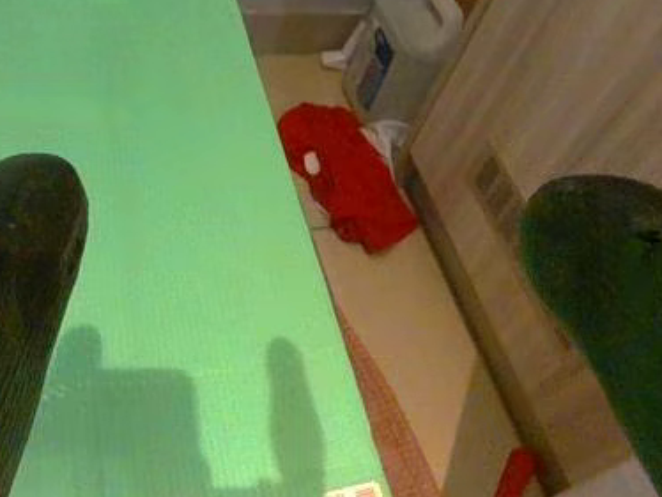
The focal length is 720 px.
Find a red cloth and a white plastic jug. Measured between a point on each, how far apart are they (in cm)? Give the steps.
Red cloth: pixel (356, 191), depth ~ 98.0 cm
White plastic jug: pixel (411, 34), depth ~ 96.6 cm
Gap in the image plane ~ 22.6 cm
Depth gap = 98.0 - 96.6 = 1.4 cm
Distance = sqrt(gap in the image plane**2 + depth gap**2) = sqrt(22.6**2 + 1.4**2) = 22.6 cm
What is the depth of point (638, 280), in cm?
7.9
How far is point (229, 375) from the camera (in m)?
0.275
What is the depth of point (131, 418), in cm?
25.6
